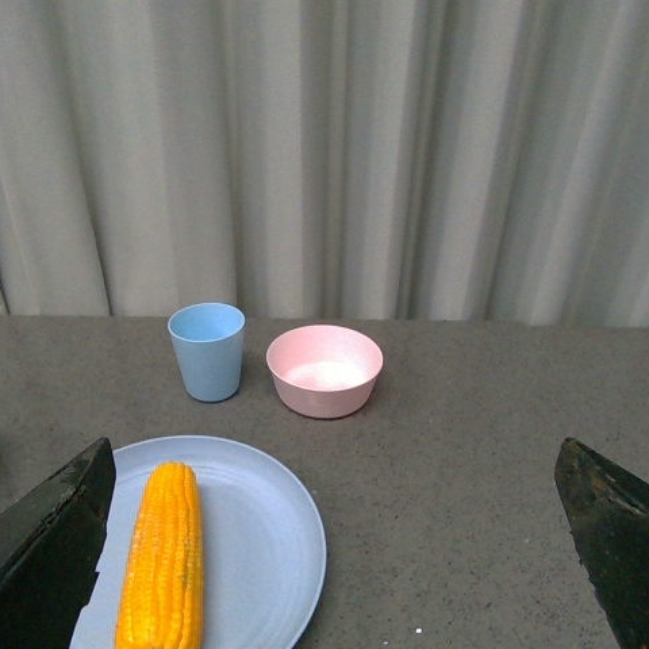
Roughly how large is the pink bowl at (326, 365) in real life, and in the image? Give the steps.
Actual span: about 11.4 cm
Opposite edges: (271, 371), (379, 371)
Apparent span = 379 - 271 = 108 px
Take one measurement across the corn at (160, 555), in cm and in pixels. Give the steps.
Actual span: about 4.8 cm
Opposite edges: (129, 555), (202, 557)
Apparent span = sqrt((202 - 129)^2 + (557 - 555)^2) = 73 px
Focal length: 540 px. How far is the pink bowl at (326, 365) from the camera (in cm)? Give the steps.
Distance = focal length * actual span / apparent span = 540 * 11.4 / 108 = 57.0 cm
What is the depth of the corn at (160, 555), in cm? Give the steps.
Distance = focal length * actual span / apparent span = 540 * 4.8 / 73 = 35.5 cm
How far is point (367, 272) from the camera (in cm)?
69.8
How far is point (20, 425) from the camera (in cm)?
54.0
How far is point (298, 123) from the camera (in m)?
0.594
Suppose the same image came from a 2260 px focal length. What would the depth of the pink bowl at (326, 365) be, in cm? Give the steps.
Distance = focal length * actual span / apparent span = 2260 * 11.4 / 108 = 238.6 cm
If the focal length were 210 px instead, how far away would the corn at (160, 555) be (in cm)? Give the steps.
Distance = focal length * actual span / apparent span = 210 * 4.8 / 73 = 13.8 cm
